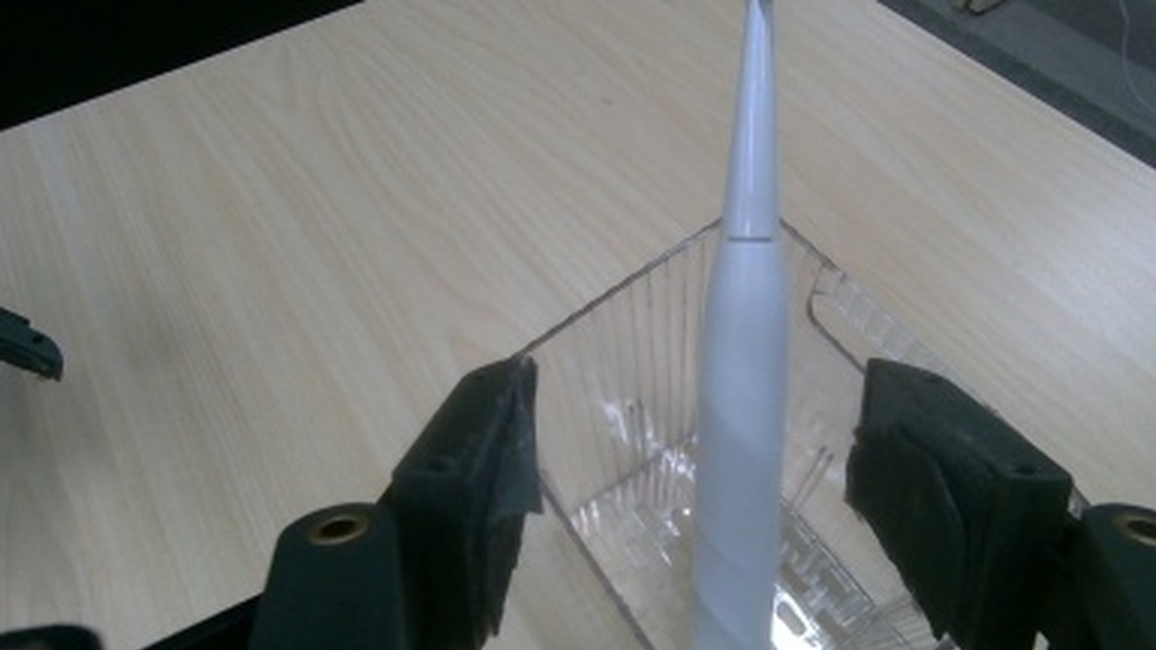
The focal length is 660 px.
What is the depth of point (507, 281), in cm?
31.4
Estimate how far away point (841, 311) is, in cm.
17.1
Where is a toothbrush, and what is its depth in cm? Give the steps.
Position in the image: (739, 452)
Edge pixels: (701, 359), (785, 363)
Span in the image = sqrt((785 - 701)^2 + (363 - 359)^2) = 84 px
Physical span ≈ 2.1 cm
Distance = focal length * physical span / span in the image = 660 * 2.1 / 84 = 16.5 cm
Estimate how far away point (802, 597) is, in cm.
23.4
